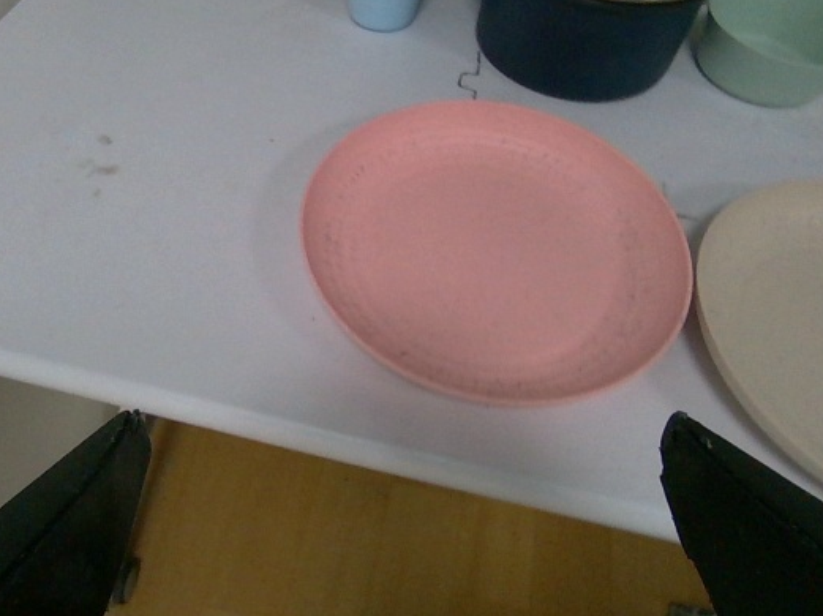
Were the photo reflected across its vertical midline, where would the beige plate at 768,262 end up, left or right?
left
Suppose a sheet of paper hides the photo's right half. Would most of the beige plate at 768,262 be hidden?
yes
